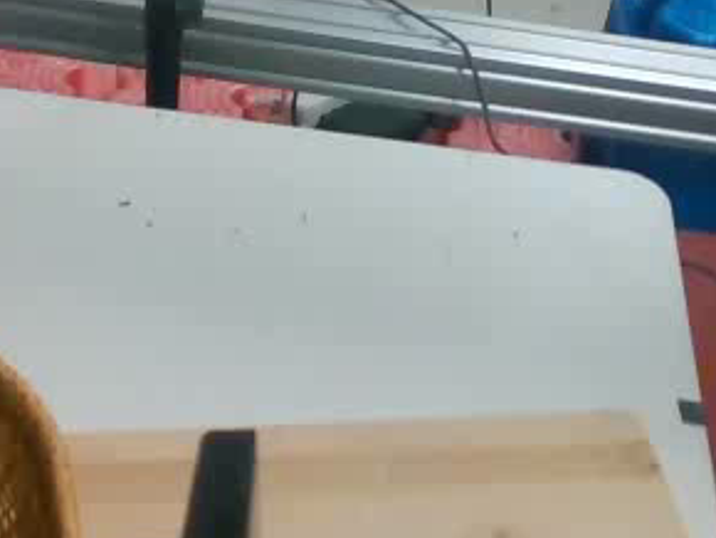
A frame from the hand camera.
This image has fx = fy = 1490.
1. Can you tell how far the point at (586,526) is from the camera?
73.2 cm
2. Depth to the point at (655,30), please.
123.6 cm
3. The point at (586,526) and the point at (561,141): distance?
57.6 cm
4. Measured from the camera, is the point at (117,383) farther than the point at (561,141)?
nope
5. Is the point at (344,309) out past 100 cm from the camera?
nope
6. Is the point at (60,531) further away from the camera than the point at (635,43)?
nope
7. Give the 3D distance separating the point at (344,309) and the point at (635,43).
41.6 cm
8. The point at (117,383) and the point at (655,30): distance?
64.9 cm
